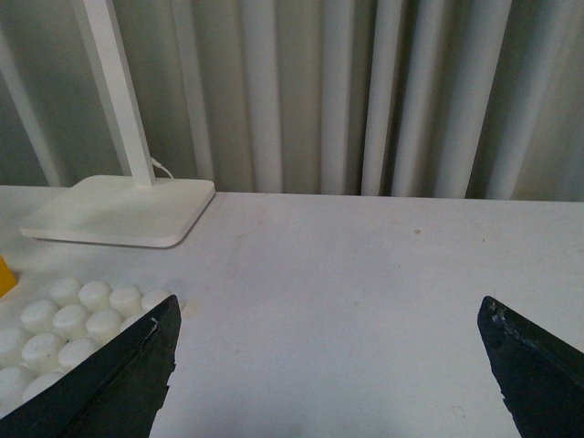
The yellow block at pixel x=6, y=278 is positioned to the gripper's left.
The yellow block at pixel x=6, y=278 lies ahead of the gripper tips, along the gripper axis, by 20.7 centimeters.
